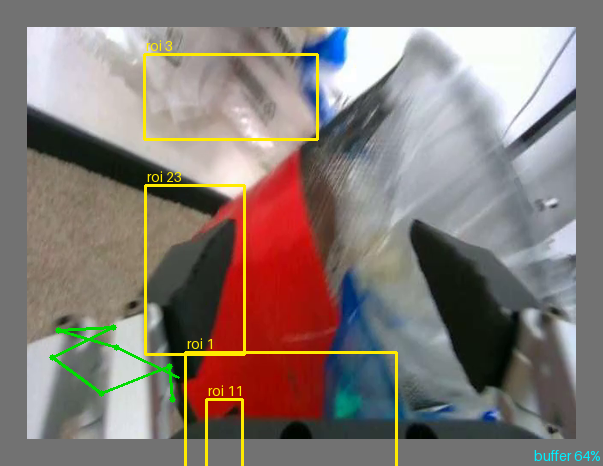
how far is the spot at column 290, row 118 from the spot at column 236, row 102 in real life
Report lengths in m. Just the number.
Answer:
0.084
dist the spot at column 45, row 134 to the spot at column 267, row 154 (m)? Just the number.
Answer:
0.308
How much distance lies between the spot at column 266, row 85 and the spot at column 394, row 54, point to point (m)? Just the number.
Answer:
0.184
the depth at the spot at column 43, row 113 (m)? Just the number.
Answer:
0.366
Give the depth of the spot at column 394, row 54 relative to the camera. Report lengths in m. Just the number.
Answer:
0.387
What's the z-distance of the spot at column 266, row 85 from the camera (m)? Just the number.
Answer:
0.394
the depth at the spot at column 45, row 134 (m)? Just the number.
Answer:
0.379
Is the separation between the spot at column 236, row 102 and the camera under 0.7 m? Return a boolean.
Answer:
True
